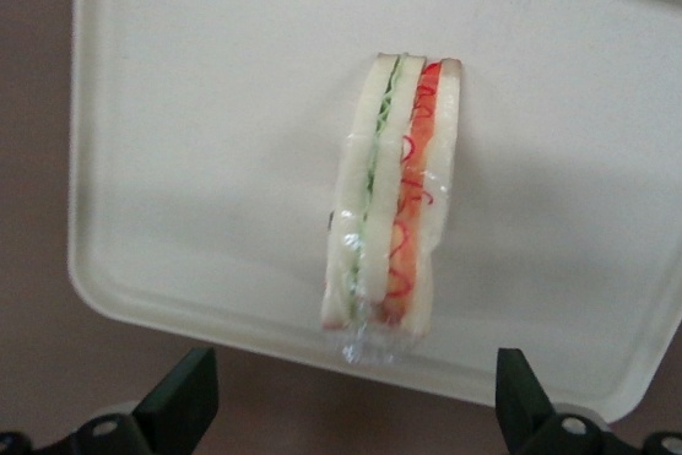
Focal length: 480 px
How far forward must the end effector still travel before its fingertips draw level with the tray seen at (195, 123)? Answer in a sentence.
Looking down the gripper's axis, the fingertips are behind the tray by 12.2 centimetres.
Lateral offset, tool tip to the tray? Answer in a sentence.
To be in line with the tray, the fingertips should slide 10.1 centimetres left.
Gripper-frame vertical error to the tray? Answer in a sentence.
The gripper's vertical error to the tray, expressed in its own frame, is 7.9 centimetres up.
